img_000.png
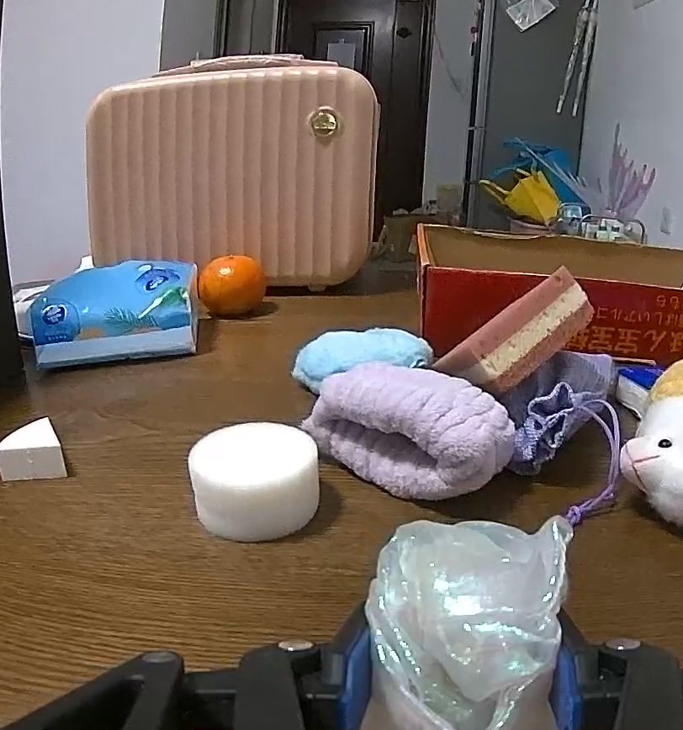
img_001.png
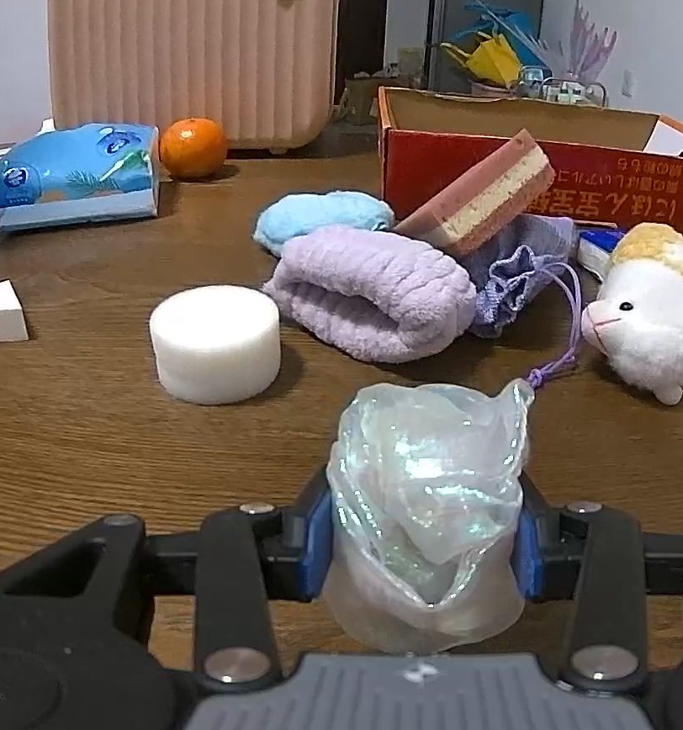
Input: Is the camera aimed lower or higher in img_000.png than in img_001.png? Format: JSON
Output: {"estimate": "higher"}
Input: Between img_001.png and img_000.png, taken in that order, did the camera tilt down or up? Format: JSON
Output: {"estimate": "up"}
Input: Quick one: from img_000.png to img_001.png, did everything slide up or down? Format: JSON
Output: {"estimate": "up"}
